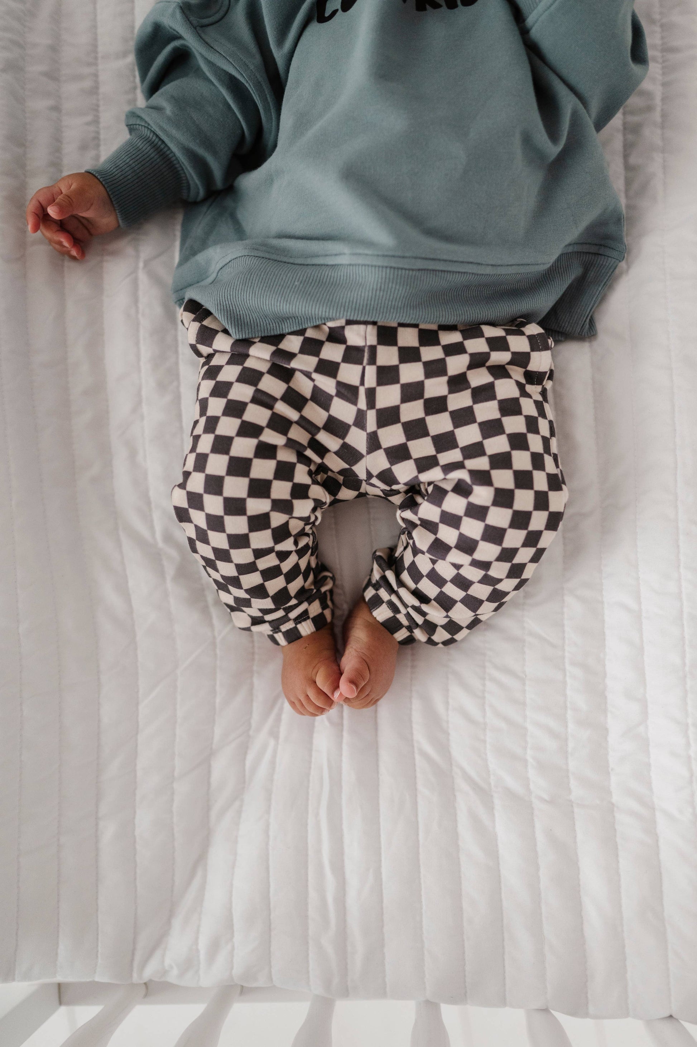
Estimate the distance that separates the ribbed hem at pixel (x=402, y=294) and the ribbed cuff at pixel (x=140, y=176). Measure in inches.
8.4
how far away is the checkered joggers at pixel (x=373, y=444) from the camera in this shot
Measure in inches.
21.2
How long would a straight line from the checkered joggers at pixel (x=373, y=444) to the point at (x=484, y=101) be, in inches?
9.1
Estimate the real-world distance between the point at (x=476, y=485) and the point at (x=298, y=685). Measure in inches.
7.2
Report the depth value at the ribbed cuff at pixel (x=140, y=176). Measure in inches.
22.6
